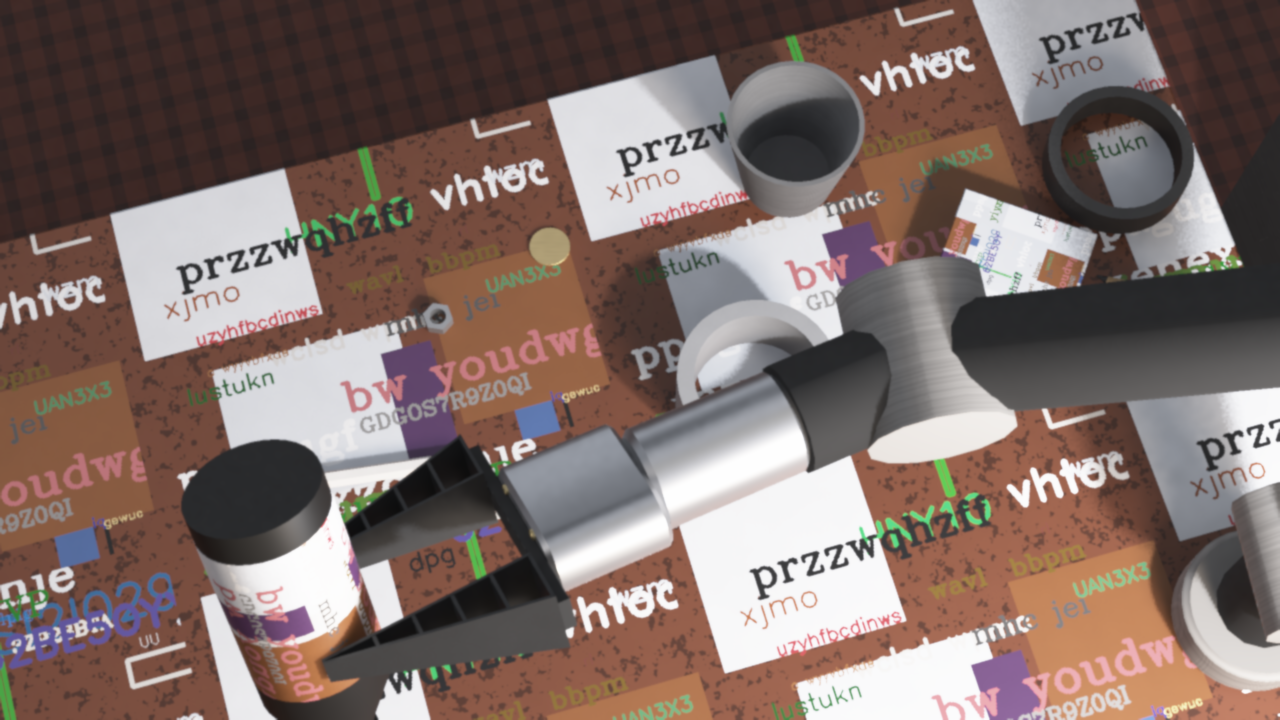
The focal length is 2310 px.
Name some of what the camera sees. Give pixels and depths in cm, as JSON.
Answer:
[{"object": "coin", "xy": [549, 246], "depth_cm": 143.8}]

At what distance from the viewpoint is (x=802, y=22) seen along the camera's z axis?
226.9cm

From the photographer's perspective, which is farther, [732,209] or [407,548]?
[732,209]

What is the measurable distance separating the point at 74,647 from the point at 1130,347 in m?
0.68

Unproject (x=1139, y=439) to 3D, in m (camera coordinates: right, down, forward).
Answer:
(0.303, 0.048, 1.400)

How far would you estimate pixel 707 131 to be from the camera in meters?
1.47

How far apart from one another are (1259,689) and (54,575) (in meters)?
0.71

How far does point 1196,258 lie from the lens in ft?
4.72

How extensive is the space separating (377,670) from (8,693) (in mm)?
456

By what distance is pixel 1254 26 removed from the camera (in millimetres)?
2270

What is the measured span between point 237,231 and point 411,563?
0.795 feet

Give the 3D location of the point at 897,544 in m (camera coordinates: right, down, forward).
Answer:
(0.154, 0.110, 1.378)

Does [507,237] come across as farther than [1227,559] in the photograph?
Yes

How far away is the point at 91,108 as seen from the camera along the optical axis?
2.23 m

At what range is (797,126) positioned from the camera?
145.2 cm

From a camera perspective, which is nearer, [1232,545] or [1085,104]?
[1232,545]

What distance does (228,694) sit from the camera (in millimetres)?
1345

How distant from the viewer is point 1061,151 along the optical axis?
4.802 ft
